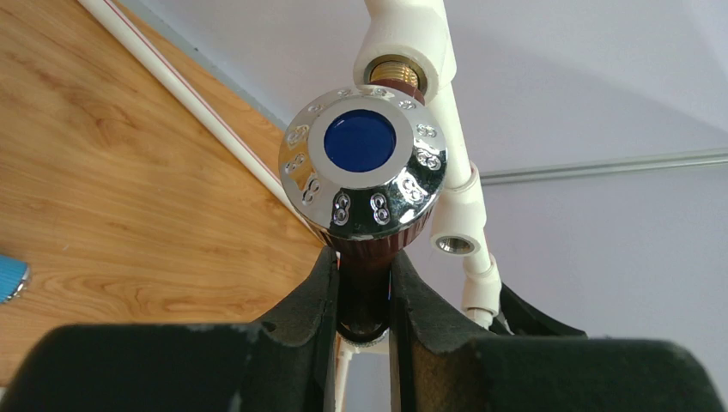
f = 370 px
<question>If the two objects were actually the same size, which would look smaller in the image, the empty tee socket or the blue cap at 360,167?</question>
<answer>the empty tee socket</answer>
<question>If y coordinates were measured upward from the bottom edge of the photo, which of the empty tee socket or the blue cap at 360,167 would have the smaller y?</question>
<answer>the empty tee socket</answer>
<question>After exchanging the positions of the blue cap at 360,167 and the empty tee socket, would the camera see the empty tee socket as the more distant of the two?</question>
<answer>no</answer>
